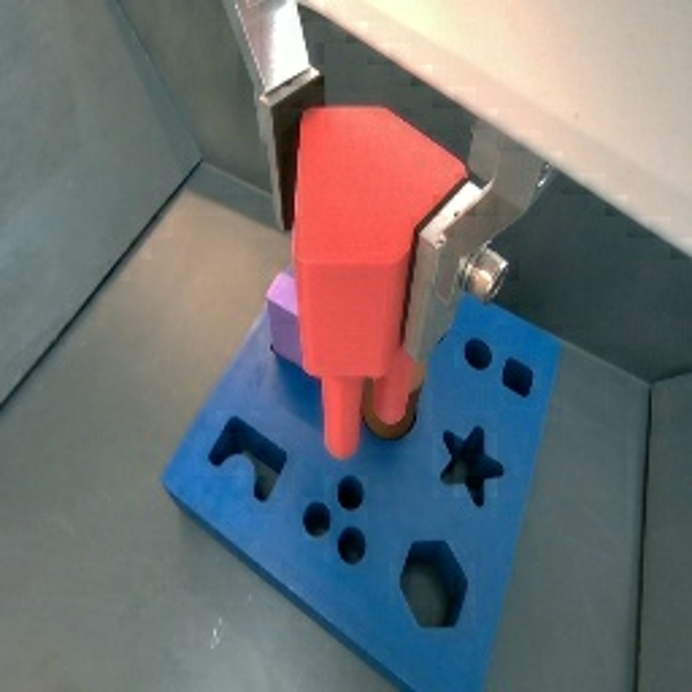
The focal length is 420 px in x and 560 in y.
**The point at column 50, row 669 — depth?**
11.3 inches

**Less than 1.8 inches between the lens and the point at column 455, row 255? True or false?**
False

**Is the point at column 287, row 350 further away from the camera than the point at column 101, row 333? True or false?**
False

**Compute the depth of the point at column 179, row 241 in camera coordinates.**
17.7 inches

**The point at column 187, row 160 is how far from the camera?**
19.3 inches

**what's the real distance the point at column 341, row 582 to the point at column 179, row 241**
12.6 inches

